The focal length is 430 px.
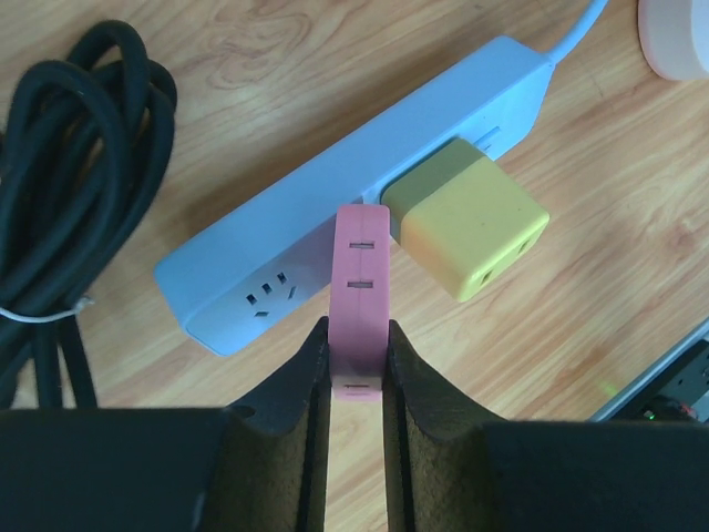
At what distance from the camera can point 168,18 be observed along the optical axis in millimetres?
146

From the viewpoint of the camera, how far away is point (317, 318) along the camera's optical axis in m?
0.215

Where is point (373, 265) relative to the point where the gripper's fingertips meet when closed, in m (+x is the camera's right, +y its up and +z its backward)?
(0.004, 0.022, 0.026)

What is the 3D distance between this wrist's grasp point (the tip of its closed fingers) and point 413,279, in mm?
90

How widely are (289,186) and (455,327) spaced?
15.1 cm

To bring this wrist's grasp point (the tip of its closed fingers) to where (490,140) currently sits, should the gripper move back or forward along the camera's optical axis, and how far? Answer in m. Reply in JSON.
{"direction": "forward", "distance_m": 0.030}

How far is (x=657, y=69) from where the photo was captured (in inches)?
9.87

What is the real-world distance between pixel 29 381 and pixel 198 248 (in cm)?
9.5

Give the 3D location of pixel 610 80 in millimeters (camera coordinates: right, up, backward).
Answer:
(142, 107, -243)

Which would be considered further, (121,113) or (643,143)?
(643,143)

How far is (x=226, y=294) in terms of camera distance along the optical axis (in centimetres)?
13.7

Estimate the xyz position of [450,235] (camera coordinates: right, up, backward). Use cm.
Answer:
(2.9, 1.1, -14.0)

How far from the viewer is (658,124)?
27.5cm

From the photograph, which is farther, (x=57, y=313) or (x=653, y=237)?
(x=653, y=237)

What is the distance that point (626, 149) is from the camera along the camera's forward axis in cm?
27.0

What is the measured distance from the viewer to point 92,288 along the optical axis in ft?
0.542

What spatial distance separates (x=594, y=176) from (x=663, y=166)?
6.8 cm

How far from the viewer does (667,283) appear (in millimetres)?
349

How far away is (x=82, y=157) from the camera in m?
0.131

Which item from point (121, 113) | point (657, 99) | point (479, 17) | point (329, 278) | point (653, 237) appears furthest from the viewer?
point (653, 237)

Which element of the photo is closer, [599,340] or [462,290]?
[462,290]

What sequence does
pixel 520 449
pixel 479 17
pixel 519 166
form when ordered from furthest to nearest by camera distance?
pixel 519 166
pixel 479 17
pixel 520 449

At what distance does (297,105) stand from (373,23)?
0.046m

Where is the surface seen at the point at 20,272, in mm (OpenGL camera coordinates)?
(-99, -1, -124)

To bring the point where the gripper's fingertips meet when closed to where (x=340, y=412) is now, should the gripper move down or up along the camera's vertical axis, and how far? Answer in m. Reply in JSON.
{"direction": "down", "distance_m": 0.061}

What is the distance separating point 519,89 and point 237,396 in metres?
0.186

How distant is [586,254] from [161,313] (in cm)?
26.1
